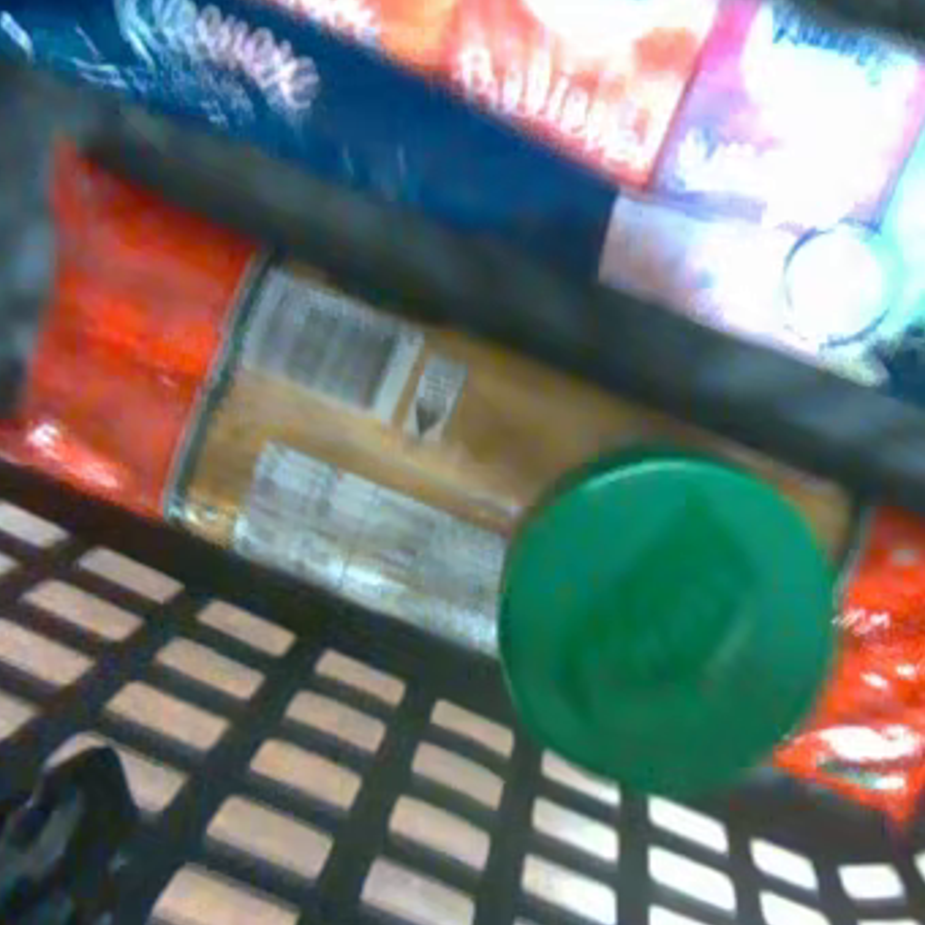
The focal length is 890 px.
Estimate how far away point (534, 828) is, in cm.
23.4
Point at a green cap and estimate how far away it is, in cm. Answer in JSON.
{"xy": [667, 583], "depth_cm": 16.2}
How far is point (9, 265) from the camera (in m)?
0.252
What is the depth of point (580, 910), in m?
0.216
